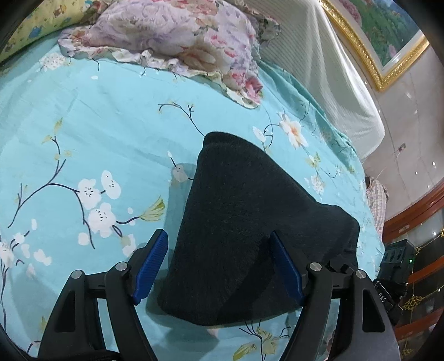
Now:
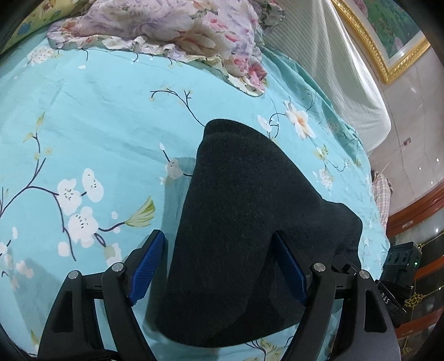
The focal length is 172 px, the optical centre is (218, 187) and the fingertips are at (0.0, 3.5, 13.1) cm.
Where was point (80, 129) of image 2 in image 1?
[96, 135]
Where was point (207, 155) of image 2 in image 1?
[203, 162]
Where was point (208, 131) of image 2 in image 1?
[206, 142]
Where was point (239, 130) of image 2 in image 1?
[230, 141]
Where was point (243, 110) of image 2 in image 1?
[240, 121]
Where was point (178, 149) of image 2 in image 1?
[183, 156]
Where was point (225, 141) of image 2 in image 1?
[218, 150]
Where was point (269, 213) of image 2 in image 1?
[263, 215]
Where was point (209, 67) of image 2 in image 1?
[209, 81]
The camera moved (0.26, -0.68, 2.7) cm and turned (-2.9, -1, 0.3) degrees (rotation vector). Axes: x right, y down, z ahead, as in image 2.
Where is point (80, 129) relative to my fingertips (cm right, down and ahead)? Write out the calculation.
In image 1: (96, 135)
Lens distortion: too large to triangulate
Depth by eye ≈ 11.3 cm
Right of the camera ≈ -12.6 cm
Down from the camera ≈ -5.3 cm
Offset = (right, down, depth) - fingertips = (-12.6, -5.3, 11.3) - (0.0, 3.5, 13.1) = (-12.6, -8.8, -1.8) cm
Would closing now pinch that exact spot? no
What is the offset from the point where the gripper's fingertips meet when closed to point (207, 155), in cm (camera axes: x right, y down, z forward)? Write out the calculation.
In image 1: (203, 162)
Lens distortion: small
Without the rotation = (203, 162) rotated by (2.9, 1, -0.3) degrees = (206, 153)
Parallax in y = 153 - 155 = -2 px, too small to triangulate
Depth by eye ≈ 11.5 cm
Right of the camera = (x - centre x) × depth / focal length = (207 - 218) × 11.5 / 172 = -0.7 cm
Down from the camera = (y - centre y) × depth / focal length = (155 - 187) × 11.5 / 172 = -2.1 cm
Offset = (right, down, depth) - fingertips = (-0.7, -2.1, 11.5) - (0.0, 3.5, 13.1) = (-0.7, -5.6, -1.6) cm
Would closing now pinch that exact spot? no
